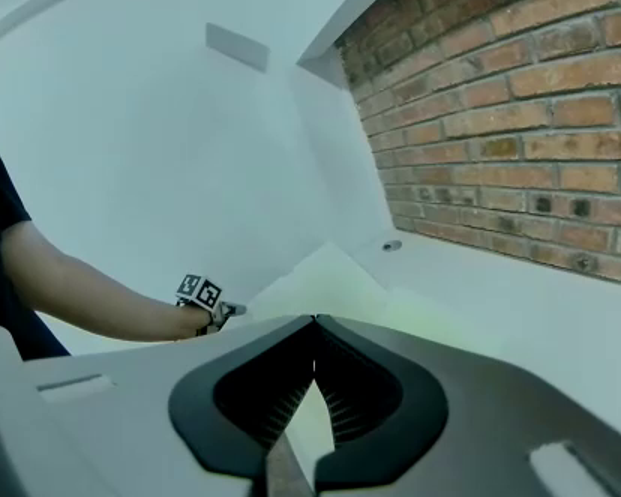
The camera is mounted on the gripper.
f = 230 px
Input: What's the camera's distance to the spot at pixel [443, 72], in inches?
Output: Roughly 14.0 in
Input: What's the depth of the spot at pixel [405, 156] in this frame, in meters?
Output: Roughly 0.597 m
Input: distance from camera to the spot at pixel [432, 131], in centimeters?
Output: Roughly 47.2 cm
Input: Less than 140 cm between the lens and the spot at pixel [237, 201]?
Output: Yes
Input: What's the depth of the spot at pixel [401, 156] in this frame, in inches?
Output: Roughly 24.1 in
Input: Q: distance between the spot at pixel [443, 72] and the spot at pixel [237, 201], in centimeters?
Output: Roughly 70.2 cm
